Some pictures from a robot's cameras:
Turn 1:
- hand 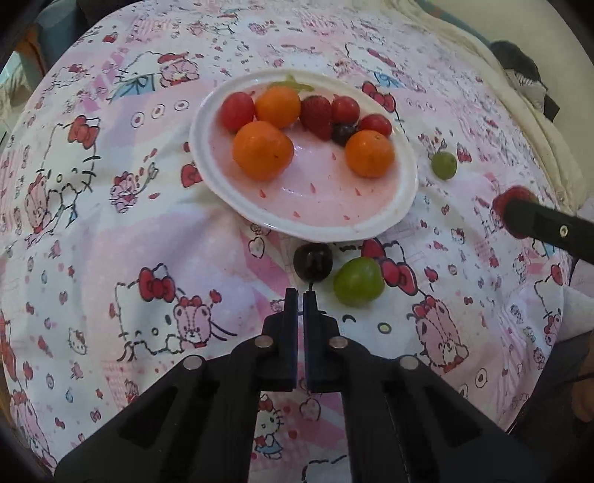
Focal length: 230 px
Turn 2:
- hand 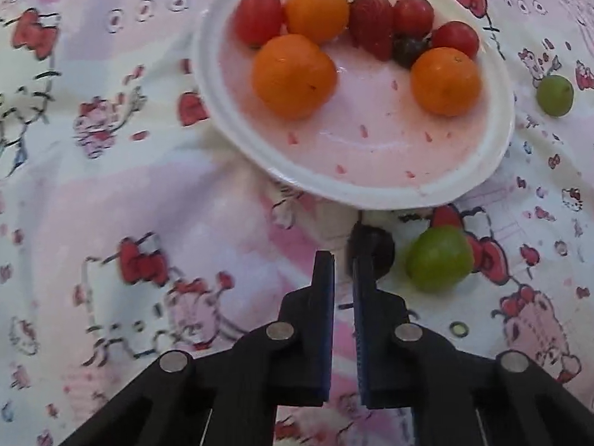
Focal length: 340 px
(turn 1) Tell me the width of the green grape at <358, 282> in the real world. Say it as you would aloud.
three centimetres
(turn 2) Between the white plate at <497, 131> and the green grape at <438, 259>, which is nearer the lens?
the green grape
